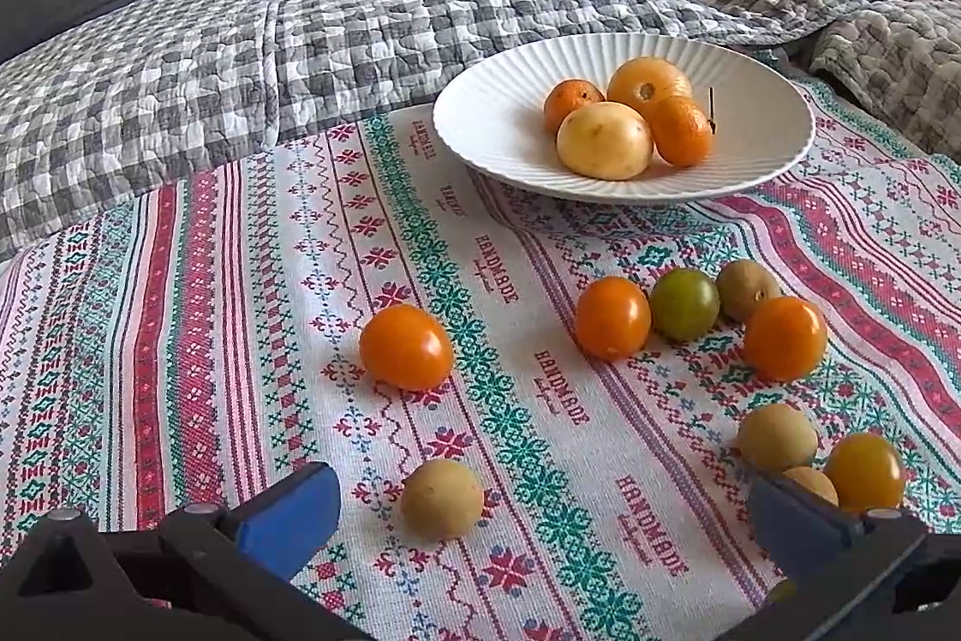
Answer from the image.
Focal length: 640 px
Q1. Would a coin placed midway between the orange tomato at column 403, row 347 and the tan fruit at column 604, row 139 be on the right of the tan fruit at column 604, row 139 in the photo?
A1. No

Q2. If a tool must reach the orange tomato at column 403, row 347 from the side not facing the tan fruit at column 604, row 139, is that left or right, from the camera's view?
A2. Left

